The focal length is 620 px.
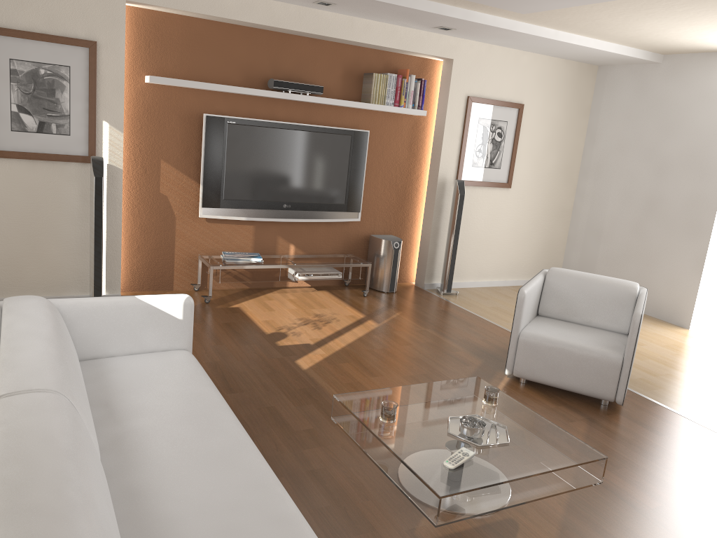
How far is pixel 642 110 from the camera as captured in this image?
21.1 feet

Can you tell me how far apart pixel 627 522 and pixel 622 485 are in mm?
330

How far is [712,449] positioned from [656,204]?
3.39m

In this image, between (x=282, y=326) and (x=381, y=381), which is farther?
(x=282, y=326)

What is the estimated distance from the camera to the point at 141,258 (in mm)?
5327

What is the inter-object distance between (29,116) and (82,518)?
12.9 feet

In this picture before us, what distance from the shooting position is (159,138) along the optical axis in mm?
5158

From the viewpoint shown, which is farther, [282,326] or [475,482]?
[282,326]

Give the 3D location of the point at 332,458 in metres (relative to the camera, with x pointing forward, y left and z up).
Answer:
(3.03, 0.12, -0.92)

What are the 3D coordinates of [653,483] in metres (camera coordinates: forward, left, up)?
(3.12, -1.48, -1.07)

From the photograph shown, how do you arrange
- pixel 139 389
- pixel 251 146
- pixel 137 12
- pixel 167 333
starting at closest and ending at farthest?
1. pixel 139 389
2. pixel 167 333
3. pixel 137 12
4. pixel 251 146

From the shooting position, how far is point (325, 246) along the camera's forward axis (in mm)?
6140

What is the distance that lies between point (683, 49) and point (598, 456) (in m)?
4.66

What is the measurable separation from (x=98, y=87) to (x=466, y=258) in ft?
12.9

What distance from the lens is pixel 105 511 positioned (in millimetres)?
1556

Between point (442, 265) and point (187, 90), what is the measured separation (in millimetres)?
3074

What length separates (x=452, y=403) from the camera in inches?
121

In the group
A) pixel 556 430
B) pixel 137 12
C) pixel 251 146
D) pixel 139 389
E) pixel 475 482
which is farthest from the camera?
pixel 251 146

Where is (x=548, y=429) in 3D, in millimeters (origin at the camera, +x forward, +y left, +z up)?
(2904, -889, -752)

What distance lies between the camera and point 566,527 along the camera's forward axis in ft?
8.78

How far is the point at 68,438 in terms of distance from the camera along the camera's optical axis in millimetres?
1673

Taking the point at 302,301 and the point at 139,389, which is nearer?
the point at 139,389

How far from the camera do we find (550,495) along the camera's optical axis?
8.47 feet
